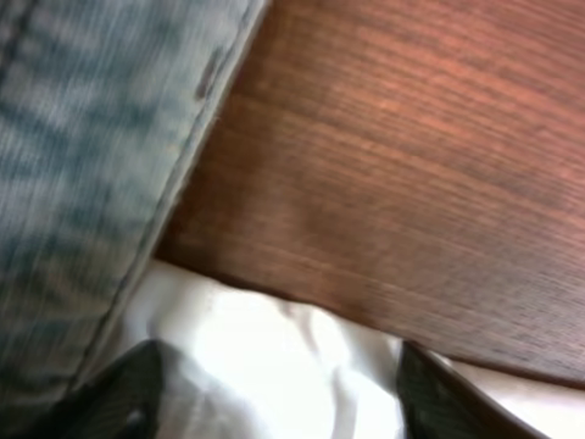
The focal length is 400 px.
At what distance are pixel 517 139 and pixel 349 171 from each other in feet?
0.151

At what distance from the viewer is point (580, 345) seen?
0.110m

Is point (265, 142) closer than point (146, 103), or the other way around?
point (146, 103)

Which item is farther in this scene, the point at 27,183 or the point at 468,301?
the point at 468,301

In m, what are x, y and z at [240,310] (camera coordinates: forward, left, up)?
(0.099, 0.013, -0.023)

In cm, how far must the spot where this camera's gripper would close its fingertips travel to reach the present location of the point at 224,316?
1.7

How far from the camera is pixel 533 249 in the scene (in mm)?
107

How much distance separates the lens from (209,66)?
76 millimetres

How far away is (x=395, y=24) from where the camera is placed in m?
0.101

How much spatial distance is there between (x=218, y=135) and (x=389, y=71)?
47 mm

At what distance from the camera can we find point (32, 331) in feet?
0.252

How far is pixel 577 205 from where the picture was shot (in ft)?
0.353

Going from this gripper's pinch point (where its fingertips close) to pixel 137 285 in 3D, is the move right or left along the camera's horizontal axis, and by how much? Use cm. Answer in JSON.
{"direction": "left", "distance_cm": 3.5}

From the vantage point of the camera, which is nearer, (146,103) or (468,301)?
(146,103)

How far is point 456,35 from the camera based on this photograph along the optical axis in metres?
0.103

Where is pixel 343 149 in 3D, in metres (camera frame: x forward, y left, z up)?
(0.101, -0.013, 0.018)

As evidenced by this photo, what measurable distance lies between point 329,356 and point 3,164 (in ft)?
0.269

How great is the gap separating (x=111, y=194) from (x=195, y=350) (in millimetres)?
46

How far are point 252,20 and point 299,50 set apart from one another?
22mm

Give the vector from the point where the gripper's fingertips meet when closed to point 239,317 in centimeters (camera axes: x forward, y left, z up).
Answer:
(0.3, 1.0, 0.9)

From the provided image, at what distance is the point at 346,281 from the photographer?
0.103 metres

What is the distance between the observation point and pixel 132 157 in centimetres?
7.4

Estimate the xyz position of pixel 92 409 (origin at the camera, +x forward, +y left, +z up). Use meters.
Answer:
(0.062, 0.032, -0.031)
